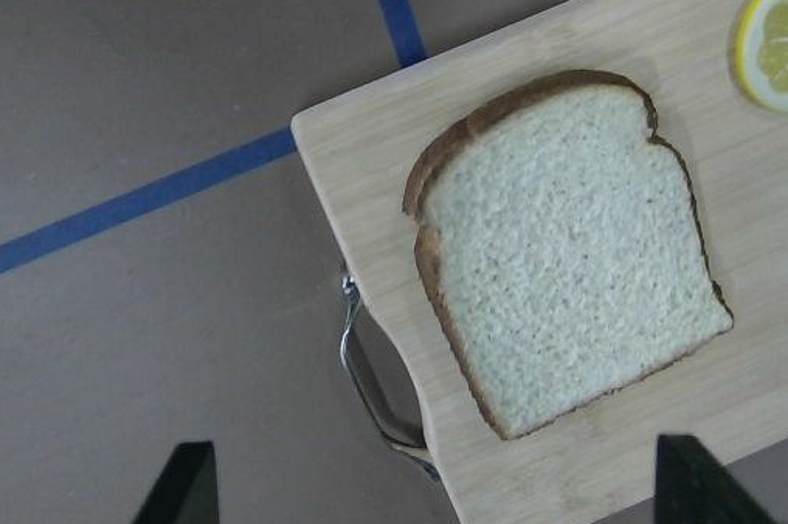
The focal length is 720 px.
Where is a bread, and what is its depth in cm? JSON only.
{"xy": [562, 261], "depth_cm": 26.7}
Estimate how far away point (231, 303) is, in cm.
28.0
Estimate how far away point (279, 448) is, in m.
0.311
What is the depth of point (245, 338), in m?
0.287
